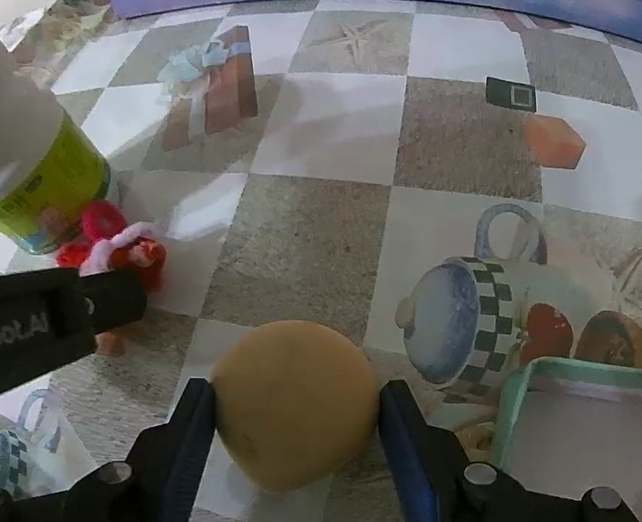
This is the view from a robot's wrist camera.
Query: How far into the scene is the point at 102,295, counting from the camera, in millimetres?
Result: 118
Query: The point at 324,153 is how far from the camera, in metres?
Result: 0.184
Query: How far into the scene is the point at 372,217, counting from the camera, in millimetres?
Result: 166
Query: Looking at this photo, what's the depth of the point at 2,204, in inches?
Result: 5.2
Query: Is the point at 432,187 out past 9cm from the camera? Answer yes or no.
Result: yes
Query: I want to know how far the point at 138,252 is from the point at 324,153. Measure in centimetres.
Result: 8.7
